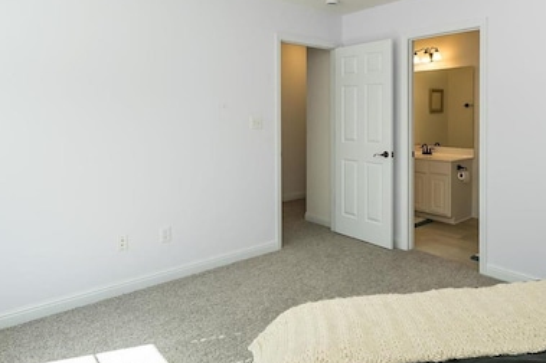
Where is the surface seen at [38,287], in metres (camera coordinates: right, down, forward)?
(-1.47, 0.66, 2.93)

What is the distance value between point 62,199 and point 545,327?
2.84 meters

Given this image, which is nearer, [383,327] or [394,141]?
[383,327]

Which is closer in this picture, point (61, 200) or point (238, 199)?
point (61, 200)

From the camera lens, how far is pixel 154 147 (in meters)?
3.27

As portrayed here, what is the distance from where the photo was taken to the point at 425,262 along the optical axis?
11.5 ft

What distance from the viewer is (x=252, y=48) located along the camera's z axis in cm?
366

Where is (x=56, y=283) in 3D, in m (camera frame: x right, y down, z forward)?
(-1.39, 0.65, 2.99)

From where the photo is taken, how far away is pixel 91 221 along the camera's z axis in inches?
121

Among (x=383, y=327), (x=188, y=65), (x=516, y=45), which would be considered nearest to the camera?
(x=383, y=327)

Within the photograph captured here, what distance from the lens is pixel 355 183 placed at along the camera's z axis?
4.24m

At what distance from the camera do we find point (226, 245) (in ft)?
12.2

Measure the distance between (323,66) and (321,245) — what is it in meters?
2.05

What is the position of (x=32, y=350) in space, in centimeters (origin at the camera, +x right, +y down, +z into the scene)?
(-129, 91, 253)

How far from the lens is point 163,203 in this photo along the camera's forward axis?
3366 millimetres

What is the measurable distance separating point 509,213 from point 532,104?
857mm

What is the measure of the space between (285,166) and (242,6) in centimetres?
317

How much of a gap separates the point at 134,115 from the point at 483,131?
8.85ft

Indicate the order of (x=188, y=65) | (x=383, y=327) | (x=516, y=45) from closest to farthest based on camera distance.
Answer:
(x=383, y=327), (x=516, y=45), (x=188, y=65)

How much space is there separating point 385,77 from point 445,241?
1.82 m

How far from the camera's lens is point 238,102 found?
364cm

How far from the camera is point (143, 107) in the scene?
10.4ft
